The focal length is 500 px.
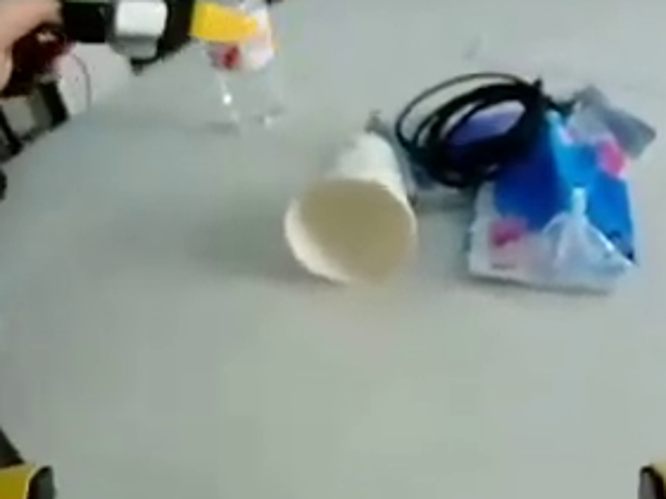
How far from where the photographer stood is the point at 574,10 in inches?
25.12

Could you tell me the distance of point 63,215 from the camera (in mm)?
417

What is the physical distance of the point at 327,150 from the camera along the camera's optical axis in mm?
414

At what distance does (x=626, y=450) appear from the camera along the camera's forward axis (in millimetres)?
185

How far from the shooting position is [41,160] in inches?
20.82

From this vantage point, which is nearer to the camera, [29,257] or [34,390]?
[34,390]

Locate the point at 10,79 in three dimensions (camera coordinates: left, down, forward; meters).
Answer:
(0.213, -0.113, 0.271)

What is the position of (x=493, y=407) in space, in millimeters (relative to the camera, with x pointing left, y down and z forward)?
(-75, 74, 219)

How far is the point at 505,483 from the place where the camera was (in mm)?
189

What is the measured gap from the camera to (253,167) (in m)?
0.413

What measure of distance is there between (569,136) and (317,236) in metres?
0.194

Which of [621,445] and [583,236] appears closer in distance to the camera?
[621,445]

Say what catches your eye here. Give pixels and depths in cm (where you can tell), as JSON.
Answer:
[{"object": "cable", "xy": [481, 119]}, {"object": "blue packet", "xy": [548, 219], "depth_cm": 25.6}, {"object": "tipped paper cup", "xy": [355, 207], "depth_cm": 27.4}, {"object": "bottle", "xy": [241, 55], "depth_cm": 41.5}]

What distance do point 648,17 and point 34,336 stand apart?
0.857 metres

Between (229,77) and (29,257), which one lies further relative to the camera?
(229,77)

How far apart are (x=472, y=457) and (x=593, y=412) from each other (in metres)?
0.062

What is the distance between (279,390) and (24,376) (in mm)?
176

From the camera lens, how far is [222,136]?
0.469m
